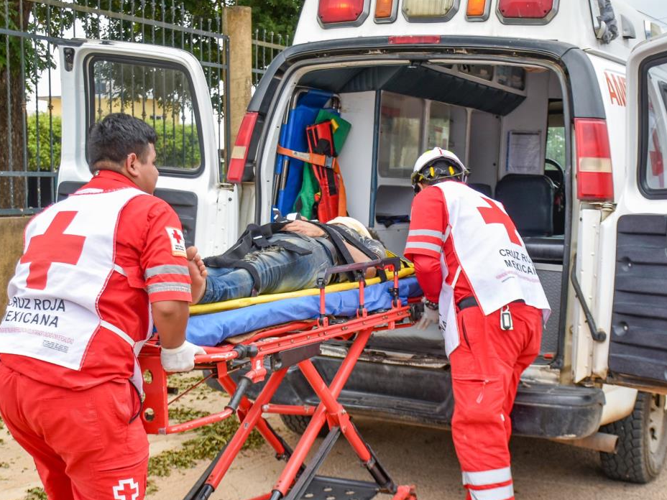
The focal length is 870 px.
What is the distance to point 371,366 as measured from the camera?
4.21 m

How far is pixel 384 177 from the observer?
258 inches

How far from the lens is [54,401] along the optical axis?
2.52 meters

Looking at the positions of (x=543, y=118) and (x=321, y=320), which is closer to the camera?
(x=321, y=320)

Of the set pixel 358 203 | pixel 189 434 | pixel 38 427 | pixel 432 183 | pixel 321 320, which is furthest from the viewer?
pixel 358 203

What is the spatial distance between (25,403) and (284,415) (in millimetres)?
2724

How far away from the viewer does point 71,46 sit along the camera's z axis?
458 cm

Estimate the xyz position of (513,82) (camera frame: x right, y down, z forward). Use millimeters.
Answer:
(1528, -1418, 7406)

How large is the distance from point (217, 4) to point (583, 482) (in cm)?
966

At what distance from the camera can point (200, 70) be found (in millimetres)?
4596

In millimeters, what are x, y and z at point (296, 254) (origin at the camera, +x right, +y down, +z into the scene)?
(-152, 19, 3584)

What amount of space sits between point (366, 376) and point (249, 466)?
97 centimetres

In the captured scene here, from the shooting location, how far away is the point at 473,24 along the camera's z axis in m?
4.26

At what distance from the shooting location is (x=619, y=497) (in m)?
4.36

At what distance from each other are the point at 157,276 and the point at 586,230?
79.8 inches

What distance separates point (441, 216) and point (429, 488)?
58.1 inches

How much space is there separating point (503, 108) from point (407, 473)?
4.02m

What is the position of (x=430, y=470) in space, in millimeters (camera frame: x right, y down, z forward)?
(531, 1202, 4753)

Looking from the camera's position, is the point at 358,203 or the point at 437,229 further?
the point at 358,203

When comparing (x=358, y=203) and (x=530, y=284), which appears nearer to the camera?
(x=530, y=284)

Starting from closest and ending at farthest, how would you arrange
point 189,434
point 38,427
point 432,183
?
point 38,427 < point 432,183 < point 189,434

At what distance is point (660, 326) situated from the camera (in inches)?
138

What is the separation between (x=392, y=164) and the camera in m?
6.68
